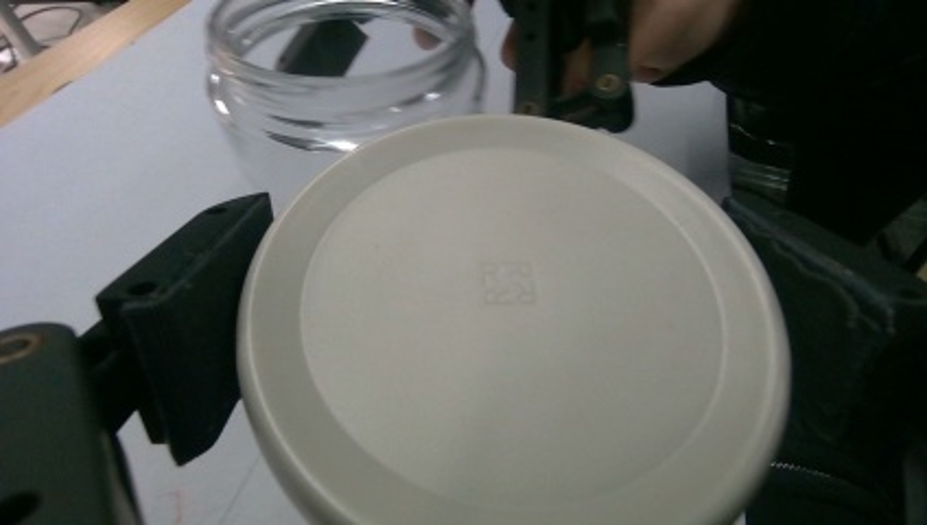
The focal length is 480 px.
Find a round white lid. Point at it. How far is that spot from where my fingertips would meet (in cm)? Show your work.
Where the fingertips would meet: pixel (484, 242), depth ≈ 10.8 cm
Round white lid: pixel (514, 329), depth ≈ 7.1 cm
Ahead = object depth - fingertip depth = 7.1 - 10.8 = -3.7 cm
Right of the fingertips ≈ 0.3 cm
Down from the fingertips ≈ 1.5 cm
Straight-line distance = √(ahead² + right² + down²) = √((-3.7)² + 0.3² + 1.5²) = 4.0 cm
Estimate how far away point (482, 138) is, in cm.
9.0
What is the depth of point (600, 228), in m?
0.081
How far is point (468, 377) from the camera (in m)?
0.067
